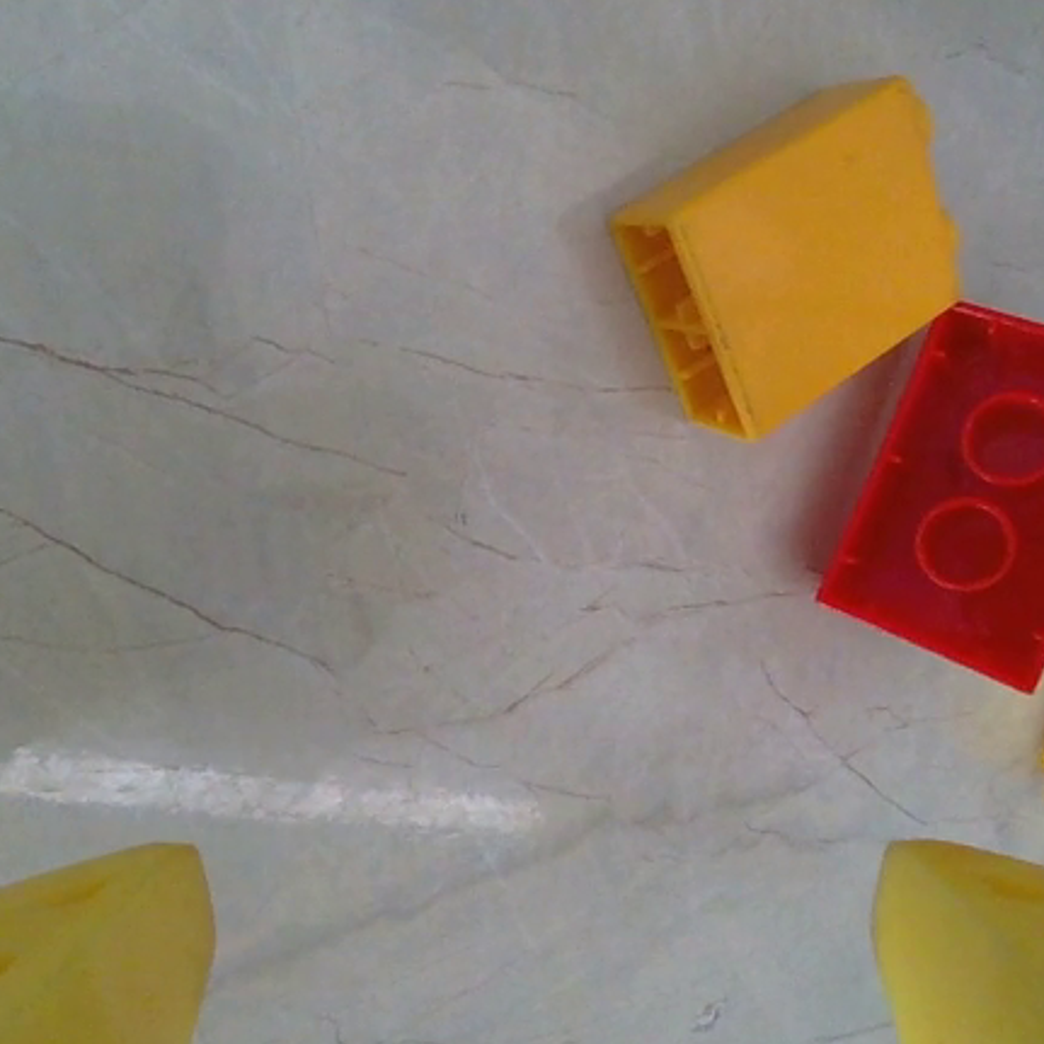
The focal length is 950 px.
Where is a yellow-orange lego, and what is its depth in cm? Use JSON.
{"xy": [798, 250], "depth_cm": 11.6}
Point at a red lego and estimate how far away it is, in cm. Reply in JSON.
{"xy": [1023, 422], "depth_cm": 13.1}
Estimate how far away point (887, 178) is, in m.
0.119
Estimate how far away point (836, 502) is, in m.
0.151
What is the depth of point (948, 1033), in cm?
7.8
